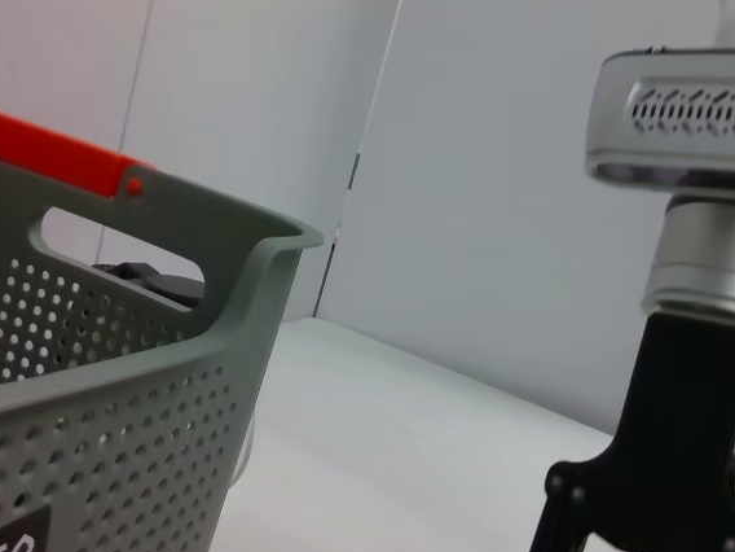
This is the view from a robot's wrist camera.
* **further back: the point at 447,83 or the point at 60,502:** the point at 447,83
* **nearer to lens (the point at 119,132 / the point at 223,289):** the point at 223,289
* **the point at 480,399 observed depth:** 32.6 in
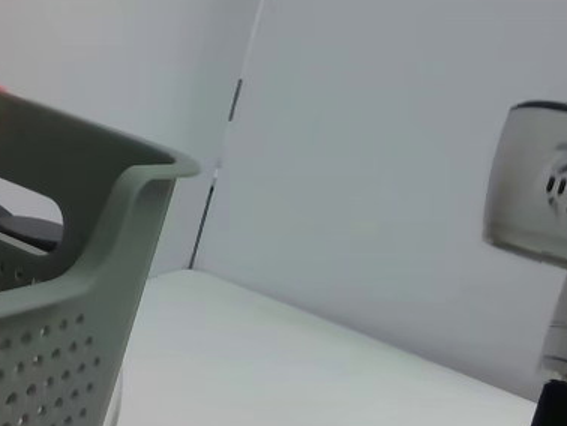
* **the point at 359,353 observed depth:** 32.8 in
